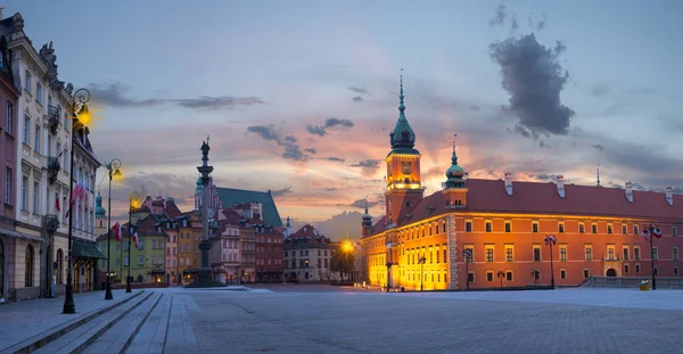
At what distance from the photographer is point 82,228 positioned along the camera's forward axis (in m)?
55.0

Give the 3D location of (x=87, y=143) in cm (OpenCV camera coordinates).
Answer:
(-2307, -299, 6150)

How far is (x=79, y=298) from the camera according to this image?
132 feet

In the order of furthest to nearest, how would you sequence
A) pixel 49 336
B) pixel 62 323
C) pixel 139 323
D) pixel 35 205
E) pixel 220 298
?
1. pixel 220 298
2. pixel 35 205
3. pixel 139 323
4. pixel 62 323
5. pixel 49 336

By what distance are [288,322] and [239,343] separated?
687cm

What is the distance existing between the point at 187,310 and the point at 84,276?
2686cm

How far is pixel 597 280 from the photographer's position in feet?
236

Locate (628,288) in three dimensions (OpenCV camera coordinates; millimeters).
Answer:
(27126, 10528, 64000)

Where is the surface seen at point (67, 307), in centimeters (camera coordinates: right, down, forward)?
(-965, 461, 2391)

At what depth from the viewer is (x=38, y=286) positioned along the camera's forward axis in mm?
39594

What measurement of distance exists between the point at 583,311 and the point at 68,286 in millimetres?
20552

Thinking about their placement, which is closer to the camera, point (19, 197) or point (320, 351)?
point (320, 351)

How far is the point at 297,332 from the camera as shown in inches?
819

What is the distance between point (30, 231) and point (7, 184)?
4716mm

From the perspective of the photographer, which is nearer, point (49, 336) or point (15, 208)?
point (49, 336)

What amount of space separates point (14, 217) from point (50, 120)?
29.2 feet

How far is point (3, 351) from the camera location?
12391mm

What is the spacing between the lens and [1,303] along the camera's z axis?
105ft

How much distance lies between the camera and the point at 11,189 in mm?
34656

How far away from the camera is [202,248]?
7450cm

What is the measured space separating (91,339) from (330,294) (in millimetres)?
43023

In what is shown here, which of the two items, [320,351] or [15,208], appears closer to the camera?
[320,351]

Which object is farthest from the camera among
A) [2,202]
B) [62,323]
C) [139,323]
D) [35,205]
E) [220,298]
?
[220,298]
